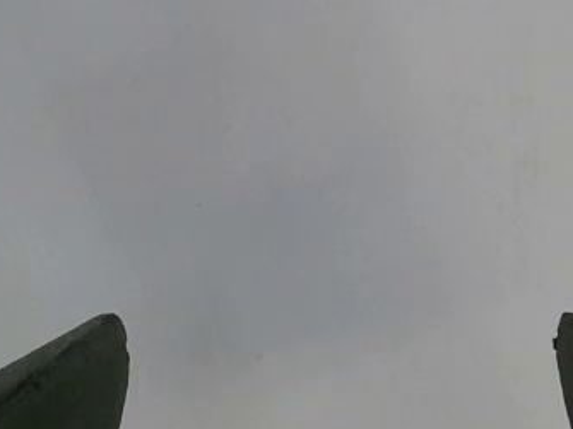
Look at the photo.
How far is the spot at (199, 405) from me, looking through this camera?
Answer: About 10.4 in
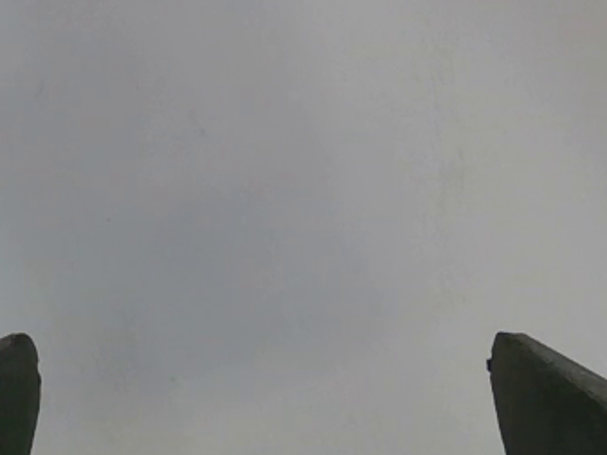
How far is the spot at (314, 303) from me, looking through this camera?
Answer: About 10.1 in
